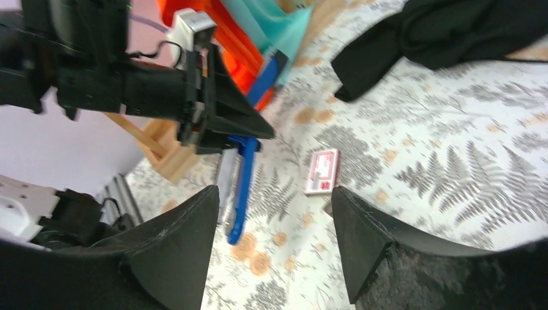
Estimate the distance from the camera to the white-and-red box at (324, 163). Use millimetres. A rough figure will do.
379
The white-and-red box at (324, 163), left or right of the fingertips, and how much, in millimetres? A rough figure will do. Use signs: + is right.
+66
